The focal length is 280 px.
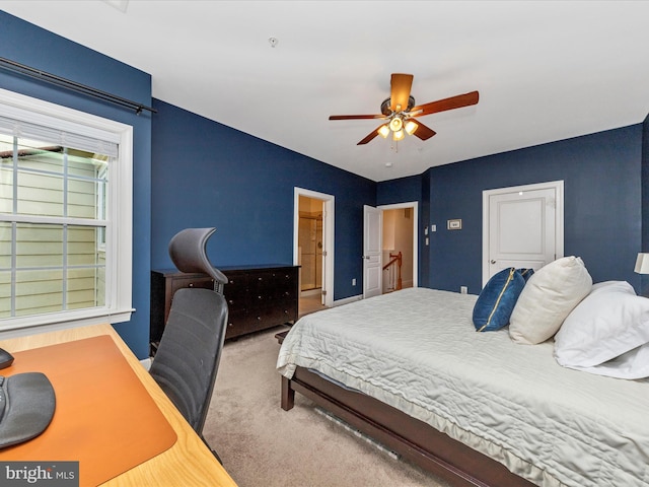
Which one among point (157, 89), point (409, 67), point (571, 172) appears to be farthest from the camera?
point (571, 172)

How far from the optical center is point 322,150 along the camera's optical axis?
4316 mm

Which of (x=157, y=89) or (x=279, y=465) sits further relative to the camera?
(x=157, y=89)

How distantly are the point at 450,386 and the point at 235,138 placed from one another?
3.54 metres

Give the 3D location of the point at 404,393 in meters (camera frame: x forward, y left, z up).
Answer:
(1.34, -0.39, -0.73)

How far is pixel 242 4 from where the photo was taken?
175 centimetres

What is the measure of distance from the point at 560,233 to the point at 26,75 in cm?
577

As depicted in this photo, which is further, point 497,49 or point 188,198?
point 188,198

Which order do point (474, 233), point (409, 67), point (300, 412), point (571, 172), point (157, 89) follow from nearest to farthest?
1. point (300, 412)
2. point (409, 67)
3. point (157, 89)
4. point (571, 172)
5. point (474, 233)

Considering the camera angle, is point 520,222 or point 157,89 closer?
point 157,89

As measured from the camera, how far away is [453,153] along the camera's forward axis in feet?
14.4

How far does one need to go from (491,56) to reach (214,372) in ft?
9.16

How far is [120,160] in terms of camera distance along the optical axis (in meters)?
2.32

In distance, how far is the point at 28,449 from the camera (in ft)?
1.99

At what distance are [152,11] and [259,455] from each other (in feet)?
9.22

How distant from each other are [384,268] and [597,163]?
176 inches

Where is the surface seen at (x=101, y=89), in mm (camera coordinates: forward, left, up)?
(2203, 1778, 1227)

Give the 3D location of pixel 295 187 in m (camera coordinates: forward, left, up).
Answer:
(4.41, 0.46, 0.90)

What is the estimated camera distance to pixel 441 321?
1852 mm

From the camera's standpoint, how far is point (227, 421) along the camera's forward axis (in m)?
1.79

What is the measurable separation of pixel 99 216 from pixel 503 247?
5122 millimetres

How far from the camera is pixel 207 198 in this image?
335 centimetres

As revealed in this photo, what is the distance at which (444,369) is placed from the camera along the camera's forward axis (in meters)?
1.25
